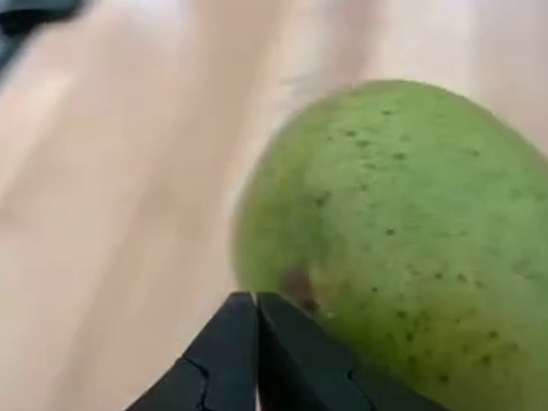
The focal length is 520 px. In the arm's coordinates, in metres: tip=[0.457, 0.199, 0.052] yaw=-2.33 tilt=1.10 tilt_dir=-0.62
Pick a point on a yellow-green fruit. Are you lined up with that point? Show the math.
Yellow-green fruit: at (416, 225)
Going straight down, the gripper lands at: (280, 397)
Gap right in the picture ≈ 0.033 m
Gap up in the picture ≈ 0.007 m
Picture right, in the arm's axes = (cos(yaw), sin(yaw)) = (cos(-2.33), sin(-2.33)) = (-0.688, -0.725)
Picture up, in the arm's axes = (-sin(yaw), cos(yaw)) = (0.725, -0.688)
Move = gap right × picture right + gap up × picture up = 0.033 × (-0.688, -0.725) + 0.007 × (0.725, -0.688) = (-0.018, -0.029) m
Target = tip + move = (0.457, 0.199) + (-0.018, -0.029) = (0.439, 0.170) m
Distance to move = √((-0.018)² + (-0.029)²) = 0.034 m
Lined up (within 0.02 m)? 0.034 ≥ 0.02, so no
